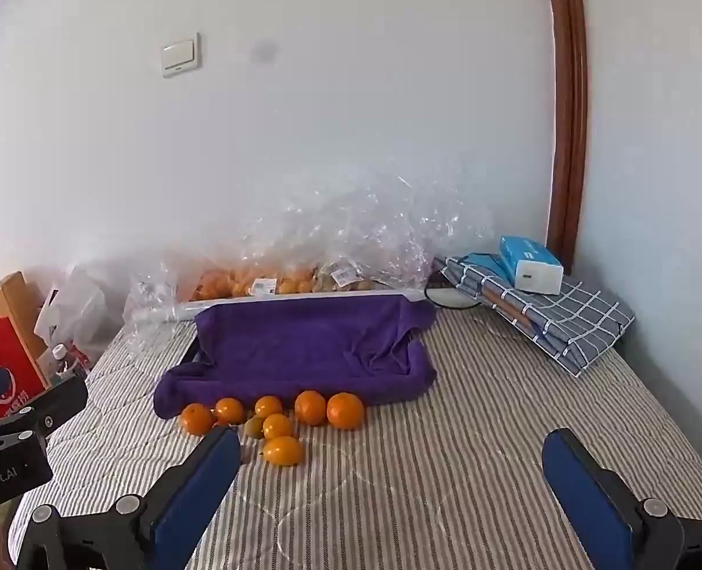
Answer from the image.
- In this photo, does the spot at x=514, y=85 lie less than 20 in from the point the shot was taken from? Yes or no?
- no
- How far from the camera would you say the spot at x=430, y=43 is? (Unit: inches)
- ~22.8 in
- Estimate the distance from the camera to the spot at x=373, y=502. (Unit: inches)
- ~11.5 in
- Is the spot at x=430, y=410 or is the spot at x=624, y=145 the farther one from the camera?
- the spot at x=624, y=145
